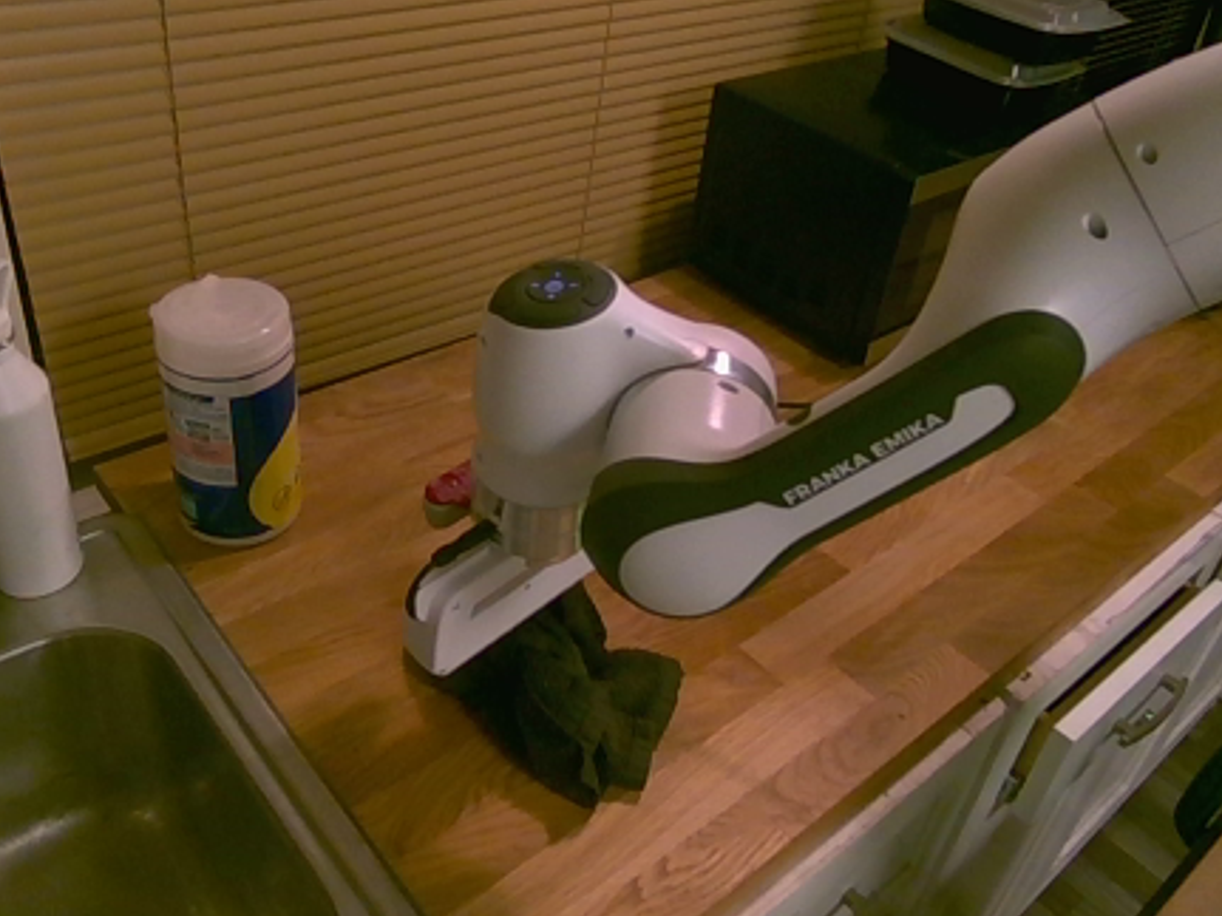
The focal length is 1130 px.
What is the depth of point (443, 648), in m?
0.70
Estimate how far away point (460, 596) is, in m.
0.69
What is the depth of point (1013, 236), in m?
0.51
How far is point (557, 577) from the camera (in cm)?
75.9
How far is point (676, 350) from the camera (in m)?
0.62
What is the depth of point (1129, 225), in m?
0.49
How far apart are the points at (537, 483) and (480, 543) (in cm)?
6.0
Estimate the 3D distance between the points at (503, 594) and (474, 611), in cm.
2.3
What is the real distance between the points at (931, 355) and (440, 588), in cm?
32.8
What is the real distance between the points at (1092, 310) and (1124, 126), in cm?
8.2
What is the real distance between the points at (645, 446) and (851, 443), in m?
0.11
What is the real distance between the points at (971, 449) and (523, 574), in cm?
31.2
